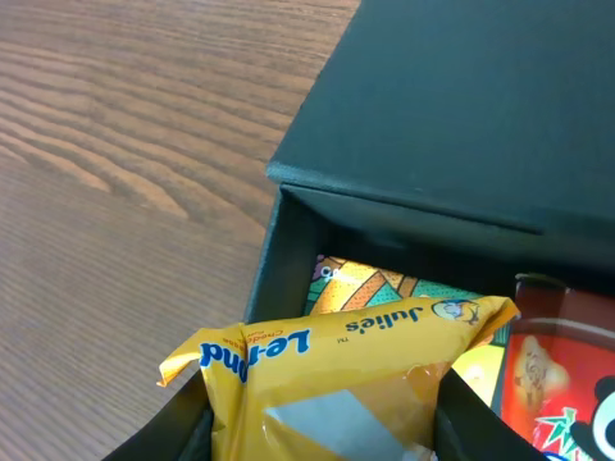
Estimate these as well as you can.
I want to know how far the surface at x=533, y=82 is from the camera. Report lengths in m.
0.131
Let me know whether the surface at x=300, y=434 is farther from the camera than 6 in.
Nope.
